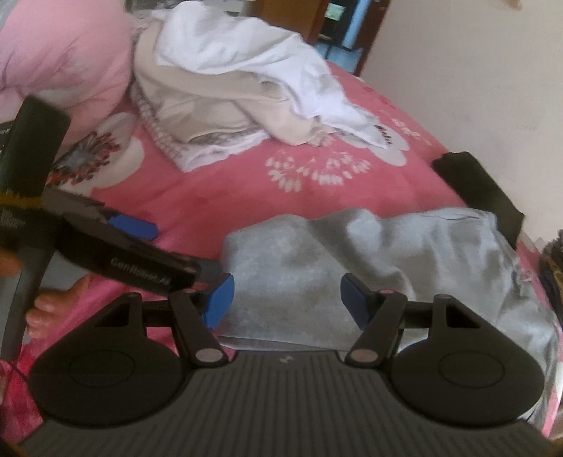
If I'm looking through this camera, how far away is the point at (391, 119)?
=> ~69 centimetres
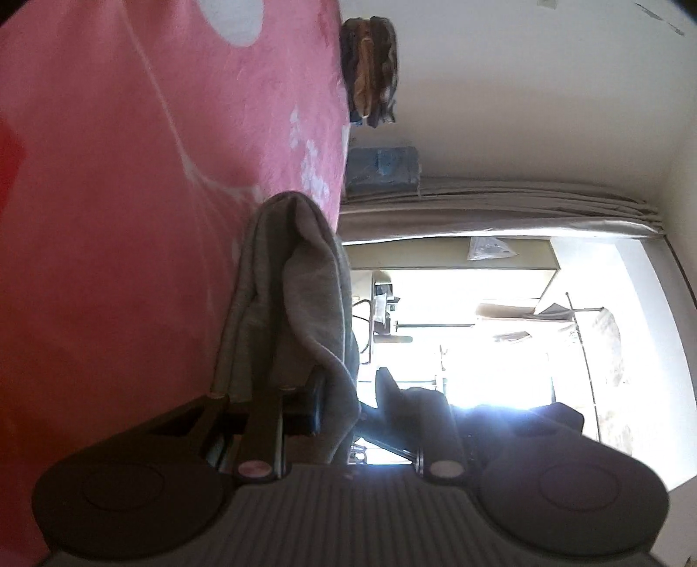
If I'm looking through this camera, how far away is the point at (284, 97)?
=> ~24 centimetres
